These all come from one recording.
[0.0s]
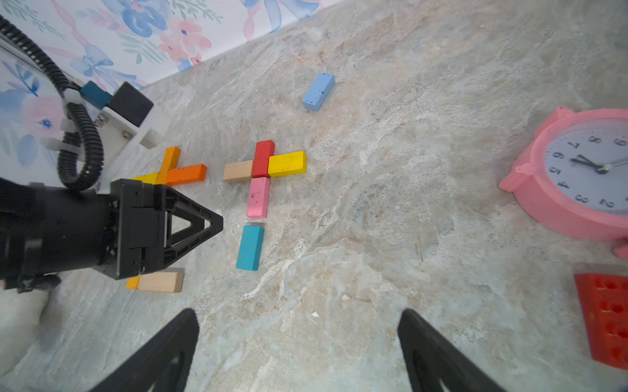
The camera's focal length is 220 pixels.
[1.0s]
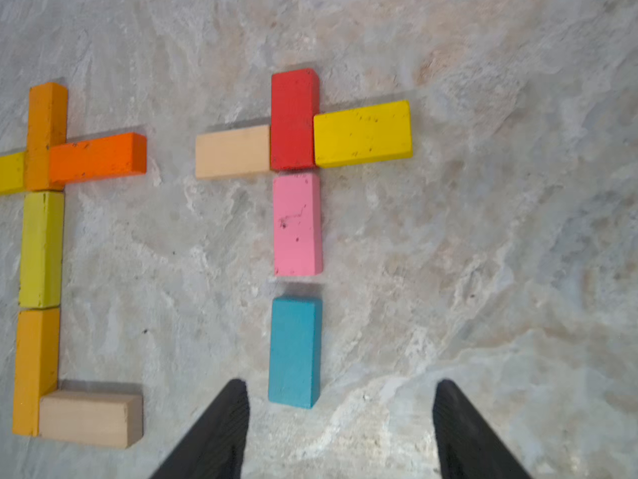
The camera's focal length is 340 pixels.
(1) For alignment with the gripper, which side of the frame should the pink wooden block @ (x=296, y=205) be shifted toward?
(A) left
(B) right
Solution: B
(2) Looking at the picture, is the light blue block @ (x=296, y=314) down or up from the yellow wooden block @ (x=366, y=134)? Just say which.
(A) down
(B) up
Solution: A
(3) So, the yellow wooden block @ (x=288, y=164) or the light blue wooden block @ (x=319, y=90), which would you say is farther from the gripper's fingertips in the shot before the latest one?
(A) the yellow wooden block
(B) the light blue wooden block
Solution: B
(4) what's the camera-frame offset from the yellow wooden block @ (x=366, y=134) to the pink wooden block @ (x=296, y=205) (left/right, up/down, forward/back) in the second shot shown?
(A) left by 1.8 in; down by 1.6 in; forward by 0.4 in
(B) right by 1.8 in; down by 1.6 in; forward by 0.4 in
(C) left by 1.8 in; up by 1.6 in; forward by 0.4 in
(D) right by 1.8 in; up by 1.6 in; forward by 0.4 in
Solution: A
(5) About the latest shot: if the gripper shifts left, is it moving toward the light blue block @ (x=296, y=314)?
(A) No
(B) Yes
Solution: B
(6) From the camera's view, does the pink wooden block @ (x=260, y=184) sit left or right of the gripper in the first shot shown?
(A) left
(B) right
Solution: A
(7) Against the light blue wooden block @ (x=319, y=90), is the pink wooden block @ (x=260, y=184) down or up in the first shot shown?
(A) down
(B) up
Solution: A
